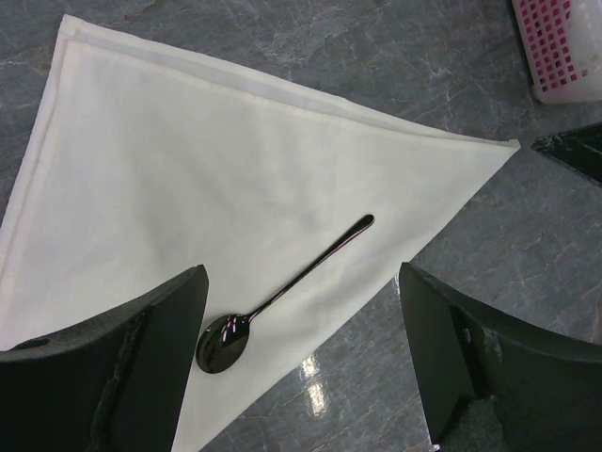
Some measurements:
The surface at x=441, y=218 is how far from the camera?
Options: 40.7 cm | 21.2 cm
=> 40.7 cm
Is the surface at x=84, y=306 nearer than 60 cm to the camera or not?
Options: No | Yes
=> Yes
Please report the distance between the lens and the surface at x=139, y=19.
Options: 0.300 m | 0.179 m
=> 0.300 m
